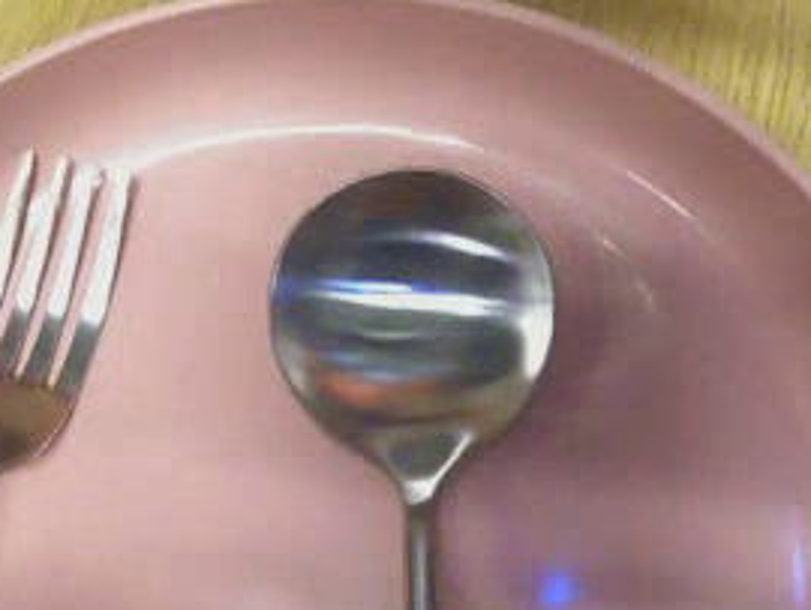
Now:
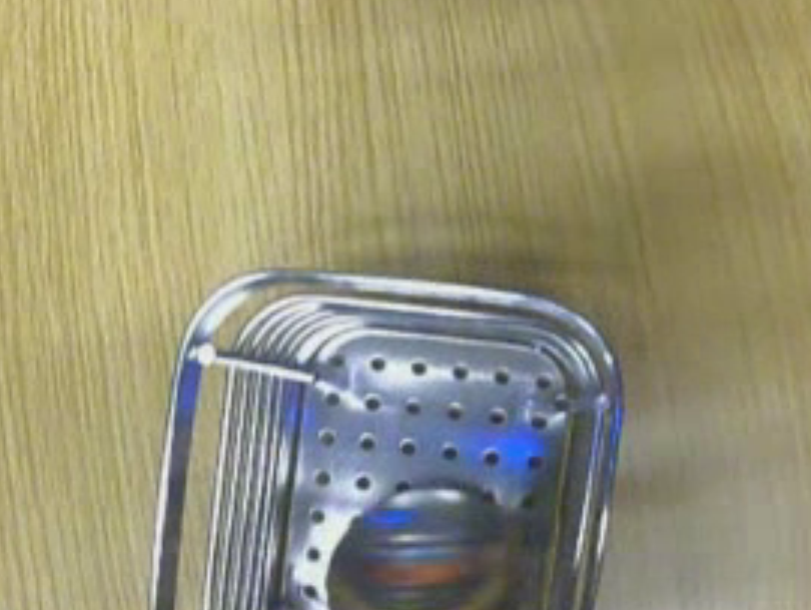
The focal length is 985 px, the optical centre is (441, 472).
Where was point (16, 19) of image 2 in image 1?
out of view
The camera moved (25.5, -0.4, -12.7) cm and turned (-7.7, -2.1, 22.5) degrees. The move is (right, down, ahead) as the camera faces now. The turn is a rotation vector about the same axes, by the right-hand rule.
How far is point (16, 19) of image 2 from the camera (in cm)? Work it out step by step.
In image 1: out of view, so can't triangulate
Depth by eye ≈ 27.5 cm
